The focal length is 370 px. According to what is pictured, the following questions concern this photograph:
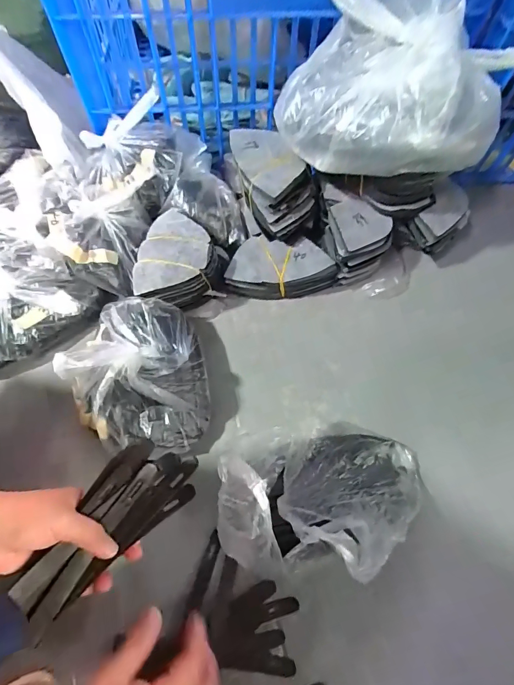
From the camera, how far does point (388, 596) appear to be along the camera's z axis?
1.304ft

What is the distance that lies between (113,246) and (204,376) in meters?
0.239

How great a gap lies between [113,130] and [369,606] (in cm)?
72.9

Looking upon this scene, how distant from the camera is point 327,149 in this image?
48.8 cm

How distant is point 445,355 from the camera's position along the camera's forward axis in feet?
2.050

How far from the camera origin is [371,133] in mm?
450

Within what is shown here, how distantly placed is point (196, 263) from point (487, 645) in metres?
0.558

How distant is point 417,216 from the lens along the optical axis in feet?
1.878

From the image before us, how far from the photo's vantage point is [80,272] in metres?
0.536

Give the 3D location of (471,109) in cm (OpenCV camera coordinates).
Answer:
(26.2, -28.4, 44.9)

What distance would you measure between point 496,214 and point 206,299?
1.810 feet

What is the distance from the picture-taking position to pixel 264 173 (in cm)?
54.1

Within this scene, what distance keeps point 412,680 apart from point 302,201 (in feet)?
1.998

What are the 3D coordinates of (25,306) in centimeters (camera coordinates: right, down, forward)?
(-33.2, -5.2, 52.8)

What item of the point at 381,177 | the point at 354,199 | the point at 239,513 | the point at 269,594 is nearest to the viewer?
the point at 239,513

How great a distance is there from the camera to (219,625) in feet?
1.315

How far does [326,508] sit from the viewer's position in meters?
0.360

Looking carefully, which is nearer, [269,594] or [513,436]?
[269,594]

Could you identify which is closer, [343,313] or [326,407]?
[326,407]

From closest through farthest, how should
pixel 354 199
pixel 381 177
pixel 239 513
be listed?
pixel 239 513, pixel 381 177, pixel 354 199

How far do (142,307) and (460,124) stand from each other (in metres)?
0.464

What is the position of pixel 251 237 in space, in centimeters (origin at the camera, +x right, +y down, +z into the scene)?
(-0.9, -17.1, 60.1)

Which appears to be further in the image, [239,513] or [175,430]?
[175,430]
